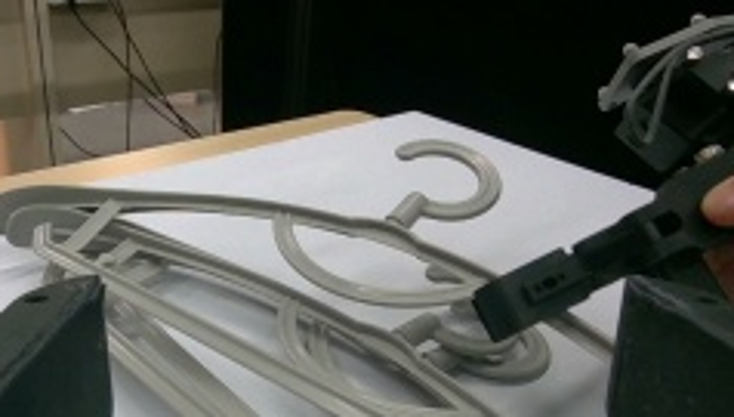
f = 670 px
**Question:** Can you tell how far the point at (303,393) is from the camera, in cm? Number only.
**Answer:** 25.8

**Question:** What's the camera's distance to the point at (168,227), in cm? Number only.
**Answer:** 43.2

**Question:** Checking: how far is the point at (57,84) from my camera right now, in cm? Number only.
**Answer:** 154.6

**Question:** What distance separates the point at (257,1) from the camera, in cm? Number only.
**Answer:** 148.4

